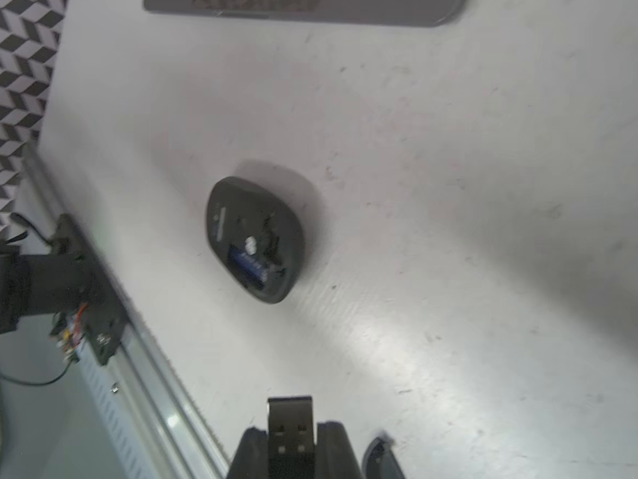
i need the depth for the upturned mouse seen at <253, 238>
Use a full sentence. The upturned mouse seen at <253, 238> is at a depth of 210 mm.
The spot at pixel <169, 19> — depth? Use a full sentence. The camera is separated from the spot at pixel <169, 19> by 294 mm.
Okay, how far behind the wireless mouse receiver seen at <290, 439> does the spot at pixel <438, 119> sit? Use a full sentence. The range offset of the spot at pixel <438, 119> beyond the wireless mouse receiver seen at <290, 439> is 88 mm.
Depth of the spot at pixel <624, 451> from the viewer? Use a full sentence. From the lens, the spot at pixel <624, 451> is about 159 mm away.
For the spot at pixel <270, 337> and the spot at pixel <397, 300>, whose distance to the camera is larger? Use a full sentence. Seen from the camera, of the spot at pixel <270, 337> and the spot at pixel <397, 300> the further one is the spot at pixel <270, 337>.
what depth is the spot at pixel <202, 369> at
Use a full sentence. The spot at pixel <202, 369> appears at a camera distance of 271 mm.
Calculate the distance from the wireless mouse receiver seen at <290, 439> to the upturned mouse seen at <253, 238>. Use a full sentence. The 3D distance between the wireless mouse receiver seen at <290, 439> and the upturned mouse seen at <253, 238> comes to 127 mm.
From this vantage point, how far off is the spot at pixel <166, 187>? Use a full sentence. The z-distance from the camera to the spot at pixel <166, 187> is 294 mm.
